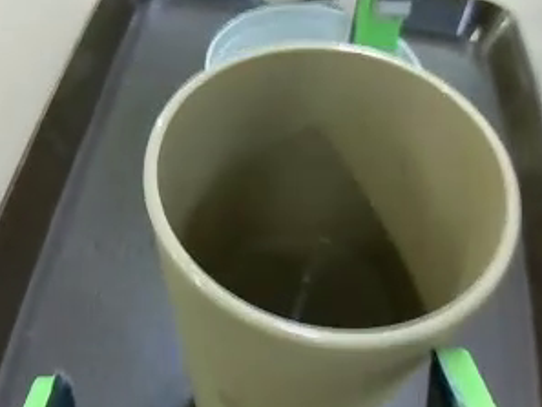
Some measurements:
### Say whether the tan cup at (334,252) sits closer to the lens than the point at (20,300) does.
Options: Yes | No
Yes

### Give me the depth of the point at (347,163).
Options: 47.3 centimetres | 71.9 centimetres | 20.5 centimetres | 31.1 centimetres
20.5 centimetres

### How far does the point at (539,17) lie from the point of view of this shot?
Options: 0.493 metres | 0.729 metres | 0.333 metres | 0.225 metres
0.493 metres

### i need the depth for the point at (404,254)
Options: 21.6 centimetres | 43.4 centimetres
21.6 centimetres

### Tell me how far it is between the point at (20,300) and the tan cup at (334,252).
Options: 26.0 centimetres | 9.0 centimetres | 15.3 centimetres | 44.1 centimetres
15.3 centimetres

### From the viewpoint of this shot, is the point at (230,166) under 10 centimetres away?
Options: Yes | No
No

